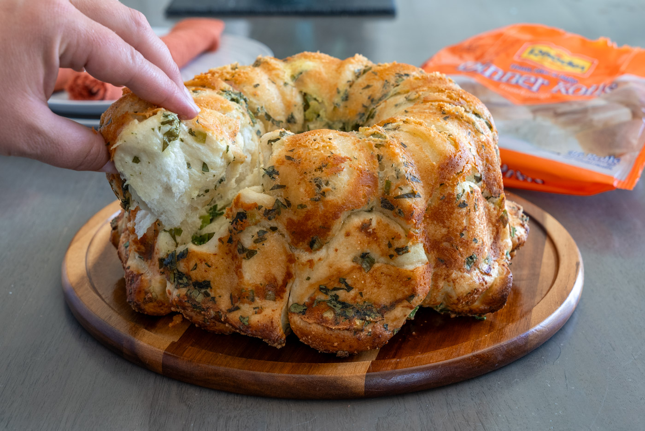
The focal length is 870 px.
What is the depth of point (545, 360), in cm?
42.8
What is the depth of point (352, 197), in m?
0.39
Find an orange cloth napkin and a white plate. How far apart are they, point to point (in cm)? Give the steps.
Orange cloth napkin: pixel (177, 45), depth ≈ 74.5 cm
White plate: pixel (189, 71), depth ≈ 76.8 cm
Offset across the image ≈ 1.9 cm
Depth offset = 76.8 − 74.5 = 2.3 cm
Straight-line distance = √(offset across the image² + depth offset²) = √(1.9² + 2.3²) = 3.0 cm
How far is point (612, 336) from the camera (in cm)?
45.0
